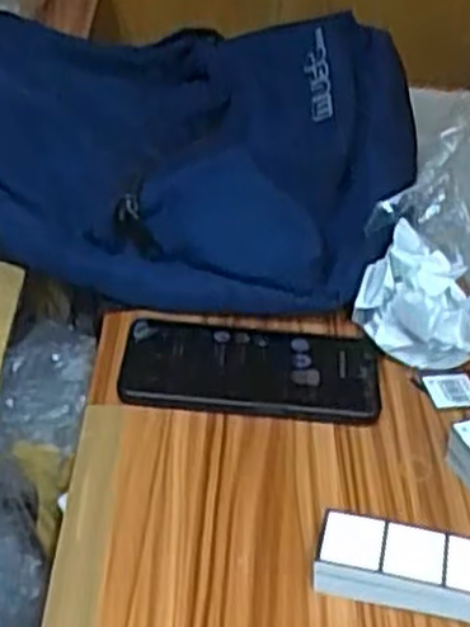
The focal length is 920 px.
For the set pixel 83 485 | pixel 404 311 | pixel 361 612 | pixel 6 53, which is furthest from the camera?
pixel 6 53

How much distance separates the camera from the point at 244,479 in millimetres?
556

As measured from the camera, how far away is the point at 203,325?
656 millimetres

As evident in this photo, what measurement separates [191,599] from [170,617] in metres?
0.016

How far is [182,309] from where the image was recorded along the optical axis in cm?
66.2

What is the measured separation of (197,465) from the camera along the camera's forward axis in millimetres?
563

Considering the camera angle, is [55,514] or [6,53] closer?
[55,514]

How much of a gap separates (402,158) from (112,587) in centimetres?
48.5

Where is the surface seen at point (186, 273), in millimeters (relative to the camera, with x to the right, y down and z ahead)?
(-34, -28, 655)

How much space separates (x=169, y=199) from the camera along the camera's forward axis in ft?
2.145

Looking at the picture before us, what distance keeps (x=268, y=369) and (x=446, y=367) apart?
0.127m

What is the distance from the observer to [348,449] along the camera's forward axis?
0.582 metres

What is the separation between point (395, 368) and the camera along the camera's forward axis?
642 mm

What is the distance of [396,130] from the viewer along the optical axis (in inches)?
32.39

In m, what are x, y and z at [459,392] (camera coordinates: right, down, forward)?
(0.154, 0.055, 0.629)

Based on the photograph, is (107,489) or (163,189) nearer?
(107,489)

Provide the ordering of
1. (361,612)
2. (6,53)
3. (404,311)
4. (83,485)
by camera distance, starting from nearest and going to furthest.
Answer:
1. (361,612)
2. (83,485)
3. (404,311)
4. (6,53)

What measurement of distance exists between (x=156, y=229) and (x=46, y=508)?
0.688ft

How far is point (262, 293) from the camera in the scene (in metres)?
0.655

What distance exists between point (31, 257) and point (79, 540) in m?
0.259

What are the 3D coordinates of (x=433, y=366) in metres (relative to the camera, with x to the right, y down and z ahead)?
(0.138, 0.037, 0.638)

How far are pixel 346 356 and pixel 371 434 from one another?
75 mm

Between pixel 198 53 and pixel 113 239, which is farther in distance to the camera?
pixel 198 53
